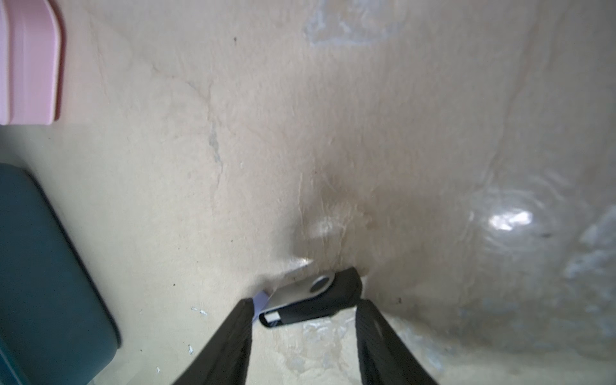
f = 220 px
Q: In the wrist image, what vertical offset does the black usb flash drive near (310,300) have from the end effector's pointing axis (millimeters)?
A: Up: 5 mm
Q: Quick one: lateral offset from the jaws to the black usb flash drive near (310,300) (millimeters)?
A: Right: 2 mm
